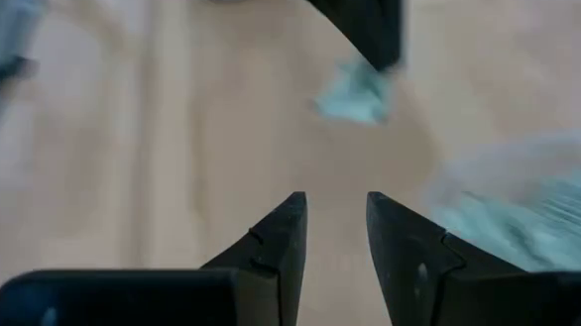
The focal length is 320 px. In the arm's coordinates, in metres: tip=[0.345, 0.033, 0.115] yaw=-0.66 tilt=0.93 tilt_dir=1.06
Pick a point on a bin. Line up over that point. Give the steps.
Bin: at (540, 197)
Spot straight below the gripper: (356, 272)
Error right in the image ≈ 0.123 m
Error up in the image ≈ 0.041 m
Image right, in the arm's axes = (cos(yaw), sin(yaw)) = (cos(-0.66), sin(-0.66)) = (0.790, -0.613)
Image up, in the arm's axes = (-sin(yaw), cos(yaw)) = (0.613, 0.790)
Move = error right * image right + error up * image up = 0.123 * (0.790, -0.613) + 0.041 * (0.613, 0.790) = (0.122, -0.043) m
Target = tip + move = (0.345, 0.033) + (0.122, -0.043) = (0.467, -0.010) m
Length of the move = sqrt(0.122^2 + (-0.043)^2) = 0.129 m
Lined up to begin with (within 0.02 m)? 0.129 >= 0.02, so no
